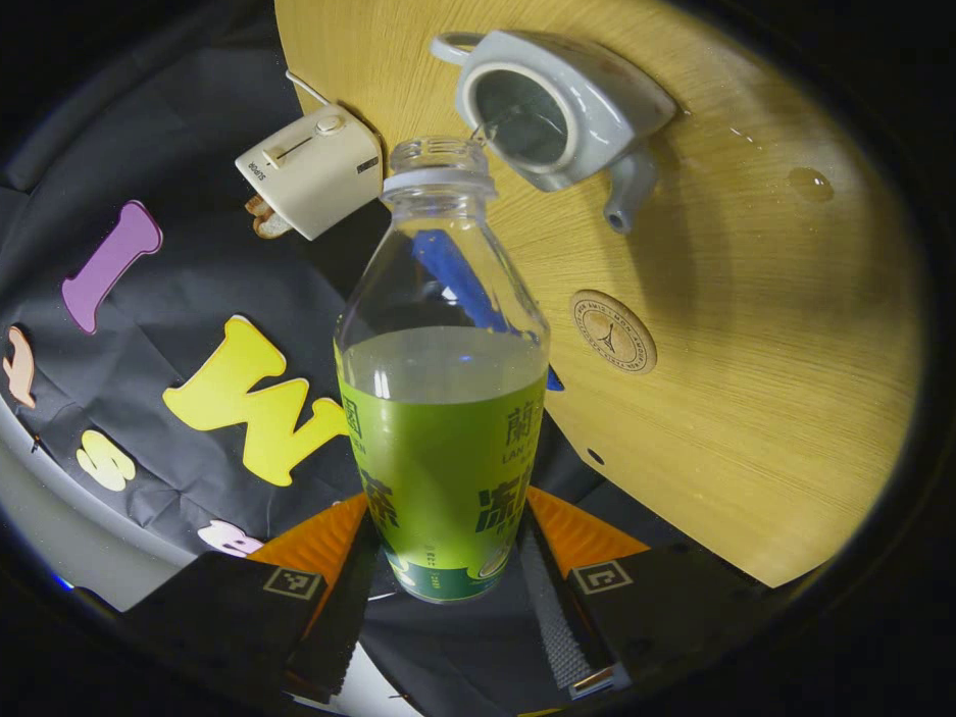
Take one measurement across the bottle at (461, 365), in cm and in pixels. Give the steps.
Physical span ≈ 5.3 cm
Edge pixels: (340, 384), (548, 353)
Span in pixels = √((548 - 340)² + (384 - 353)²) = 210 px
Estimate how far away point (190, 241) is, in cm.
42.0
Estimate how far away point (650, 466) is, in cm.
44.7
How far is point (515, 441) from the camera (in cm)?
7.9
